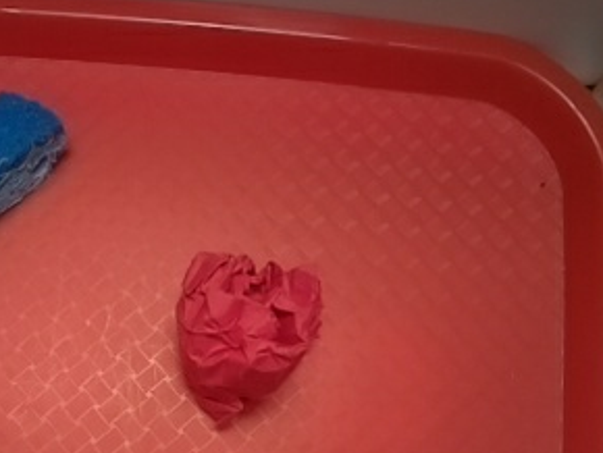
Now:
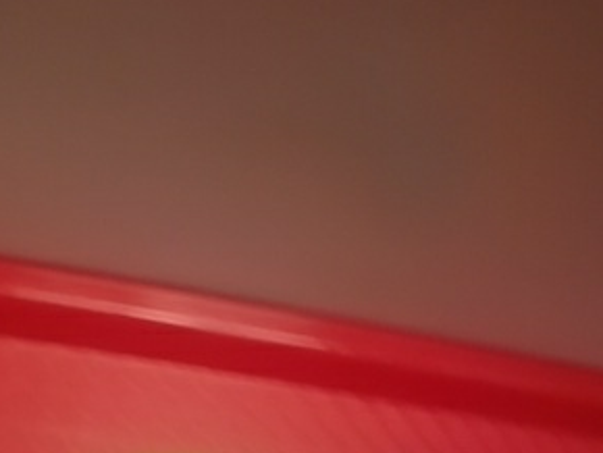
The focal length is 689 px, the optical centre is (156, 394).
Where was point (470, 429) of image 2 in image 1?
[104, 76]
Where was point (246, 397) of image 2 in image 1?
out of view
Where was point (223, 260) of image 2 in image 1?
out of view
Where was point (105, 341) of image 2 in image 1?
out of view
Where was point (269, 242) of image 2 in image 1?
out of view
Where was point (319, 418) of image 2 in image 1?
out of view
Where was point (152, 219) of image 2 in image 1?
out of view
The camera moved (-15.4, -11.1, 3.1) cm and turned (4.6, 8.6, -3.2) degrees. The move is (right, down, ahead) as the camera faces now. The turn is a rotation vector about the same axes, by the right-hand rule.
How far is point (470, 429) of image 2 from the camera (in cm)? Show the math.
In image 1: (104, 76)
Lens distortion: small
Without the rotation = (104, 76) rotated by (-4.6, -8.6, 3.2) degrees = (18, 130)
Parallax in x = 18 - 470 = -452 px
Pixels from centre = 18 - 156 = -138 px
Depth = (focal length × move right - pixels from centre × move ahead) / parallax = (689 × (-15.4) - (-138) × 3.1) / (-452) = (-10610.6 - (-427.8)) / (-452) = -10182.8 / (-452) = 22.5 cm
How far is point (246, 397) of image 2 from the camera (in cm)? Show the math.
In image 1: out of view, so can't triangulate
Estimated depth ≈ 21.5 cm
